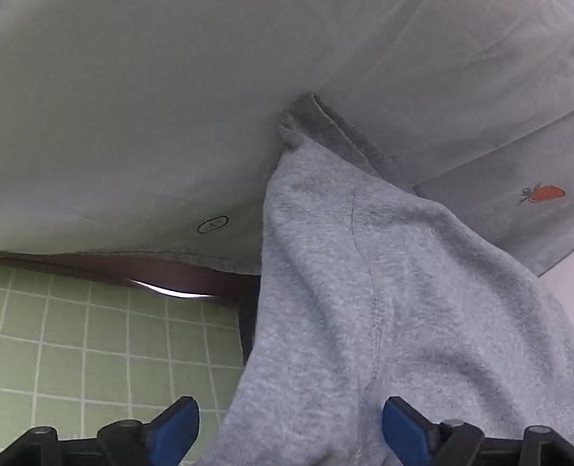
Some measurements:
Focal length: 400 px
* **white grid position in the image:** <0, 350>
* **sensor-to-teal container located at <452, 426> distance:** No teal container visible.
